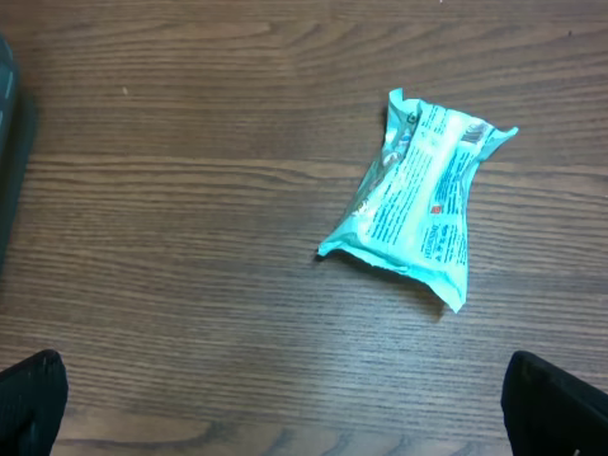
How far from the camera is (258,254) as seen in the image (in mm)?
249

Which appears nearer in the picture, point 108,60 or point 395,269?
point 395,269

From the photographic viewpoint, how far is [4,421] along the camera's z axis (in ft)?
0.232

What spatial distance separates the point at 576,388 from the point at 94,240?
255 millimetres

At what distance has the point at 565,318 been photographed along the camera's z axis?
23.5cm

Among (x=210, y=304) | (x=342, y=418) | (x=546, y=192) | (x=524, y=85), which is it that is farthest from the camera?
(x=524, y=85)

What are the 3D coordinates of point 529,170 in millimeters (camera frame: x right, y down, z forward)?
(142, -36, 268)

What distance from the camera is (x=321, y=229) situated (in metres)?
0.255

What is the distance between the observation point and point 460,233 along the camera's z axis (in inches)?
8.80

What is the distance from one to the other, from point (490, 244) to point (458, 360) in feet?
0.233

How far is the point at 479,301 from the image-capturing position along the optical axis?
0.783 ft

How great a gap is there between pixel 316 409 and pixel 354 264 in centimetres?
8.3

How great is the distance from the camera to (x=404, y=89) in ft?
0.958

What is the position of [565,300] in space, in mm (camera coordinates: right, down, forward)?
(146, 41, 239)

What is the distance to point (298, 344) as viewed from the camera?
0.231 metres

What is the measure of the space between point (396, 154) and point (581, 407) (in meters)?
0.189

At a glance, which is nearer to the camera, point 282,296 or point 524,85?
point 282,296

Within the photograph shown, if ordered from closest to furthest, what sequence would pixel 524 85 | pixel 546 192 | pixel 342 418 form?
pixel 342 418, pixel 546 192, pixel 524 85

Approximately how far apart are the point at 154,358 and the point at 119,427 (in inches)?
1.53

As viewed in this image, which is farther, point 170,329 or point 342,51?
point 342,51

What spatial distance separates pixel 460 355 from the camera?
22.9cm

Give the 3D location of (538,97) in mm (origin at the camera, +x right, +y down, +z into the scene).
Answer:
(159, -89, 288)

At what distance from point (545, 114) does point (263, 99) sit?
190mm
